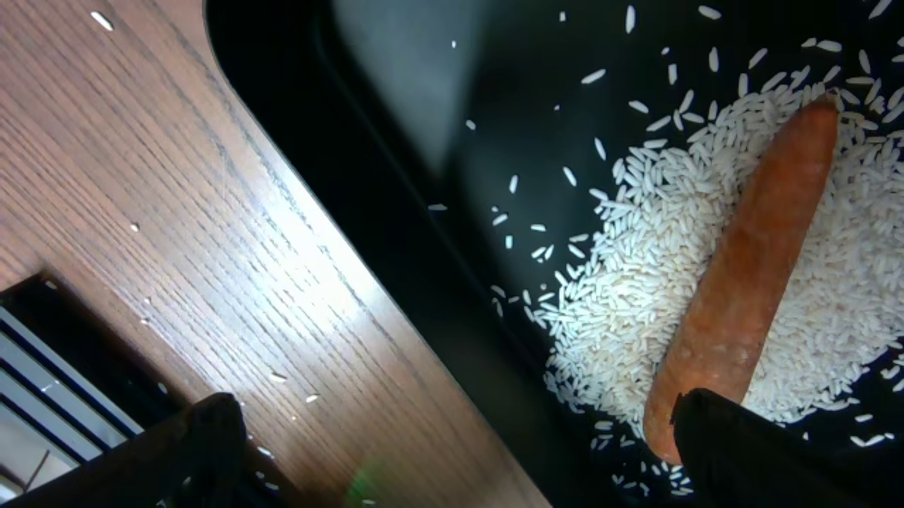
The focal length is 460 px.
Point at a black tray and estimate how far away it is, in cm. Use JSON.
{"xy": [359, 86], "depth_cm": 14.5}
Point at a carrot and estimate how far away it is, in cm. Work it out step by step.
Position in the image: (721, 336)
Endpoints: (666, 460), (829, 100)
Size in pixels = √((829 - 666)² + (460 - 100)²) = 395 px
True size ≈ 12.9 cm
Distance from the camera = focal length · true size / size in pixels = 460 · 12.9 / 395 = 15.0 cm
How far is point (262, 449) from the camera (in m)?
0.230
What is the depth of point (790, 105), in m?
0.132
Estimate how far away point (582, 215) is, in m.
0.154
